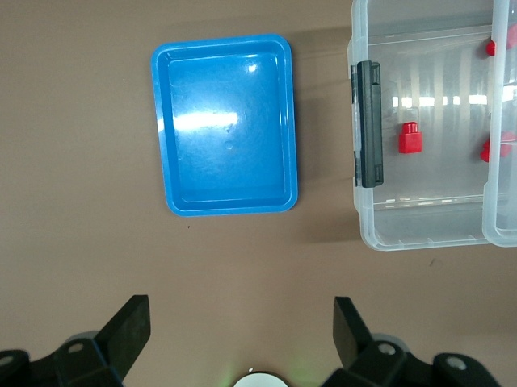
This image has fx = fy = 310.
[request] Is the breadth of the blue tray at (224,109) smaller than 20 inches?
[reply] yes
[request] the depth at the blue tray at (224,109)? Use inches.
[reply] 24.4 inches
